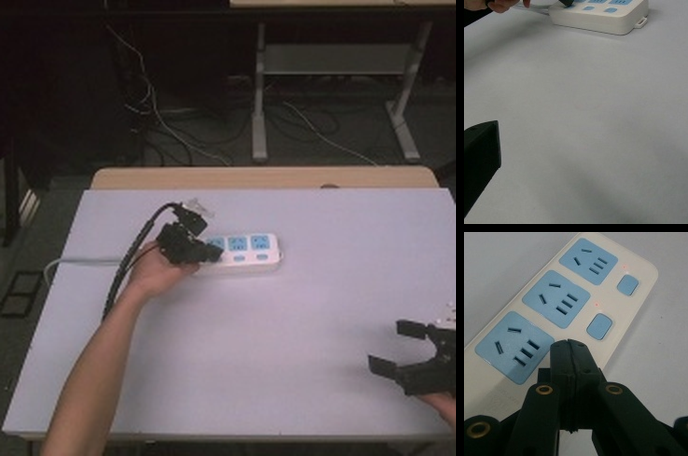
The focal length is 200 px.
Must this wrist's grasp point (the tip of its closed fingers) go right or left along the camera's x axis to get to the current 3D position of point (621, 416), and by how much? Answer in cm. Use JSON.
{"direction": "right", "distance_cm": 1.9}

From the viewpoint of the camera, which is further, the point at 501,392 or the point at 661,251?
the point at 661,251

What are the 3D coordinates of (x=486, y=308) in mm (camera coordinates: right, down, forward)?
(-69, -28, 149)

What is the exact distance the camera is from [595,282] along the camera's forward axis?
0.143 m

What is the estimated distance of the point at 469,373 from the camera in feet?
0.330

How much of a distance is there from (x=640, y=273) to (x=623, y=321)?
0.152 ft

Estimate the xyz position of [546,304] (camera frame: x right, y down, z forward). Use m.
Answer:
(-0.019, -0.025, 0.127)

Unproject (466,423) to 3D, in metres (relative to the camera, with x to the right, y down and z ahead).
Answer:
(-0.032, 0.023, 0.055)

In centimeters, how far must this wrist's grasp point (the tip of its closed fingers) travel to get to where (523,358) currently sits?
2.3

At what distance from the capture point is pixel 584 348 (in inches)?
3.75

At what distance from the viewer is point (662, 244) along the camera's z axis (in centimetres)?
22.0

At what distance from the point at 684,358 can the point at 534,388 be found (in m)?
0.141

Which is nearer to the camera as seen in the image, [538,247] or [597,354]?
[597,354]

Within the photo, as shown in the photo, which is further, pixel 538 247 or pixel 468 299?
pixel 538 247

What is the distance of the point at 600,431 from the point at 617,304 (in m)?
0.091

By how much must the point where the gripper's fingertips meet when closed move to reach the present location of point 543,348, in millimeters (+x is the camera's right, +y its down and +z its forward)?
(-12, -5, 2)

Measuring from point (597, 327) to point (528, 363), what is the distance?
4.8cm

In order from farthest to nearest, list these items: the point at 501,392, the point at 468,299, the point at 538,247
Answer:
1. the point at 538,247
2. the point at 468,299
3. the point at 501,392

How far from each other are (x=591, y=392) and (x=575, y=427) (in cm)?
1.6

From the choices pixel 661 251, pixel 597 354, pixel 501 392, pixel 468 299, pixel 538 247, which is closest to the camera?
pixel 501 392

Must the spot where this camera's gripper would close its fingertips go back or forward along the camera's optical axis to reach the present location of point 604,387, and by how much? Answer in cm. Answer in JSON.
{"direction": "back", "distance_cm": 3.8}

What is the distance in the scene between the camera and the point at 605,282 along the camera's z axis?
14.5cm

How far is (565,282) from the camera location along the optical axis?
0.137m

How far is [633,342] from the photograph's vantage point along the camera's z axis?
16.6 cm

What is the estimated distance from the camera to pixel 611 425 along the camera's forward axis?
2.46 inches

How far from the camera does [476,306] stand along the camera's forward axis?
5.81 inches

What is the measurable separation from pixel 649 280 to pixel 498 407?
0.441 feet
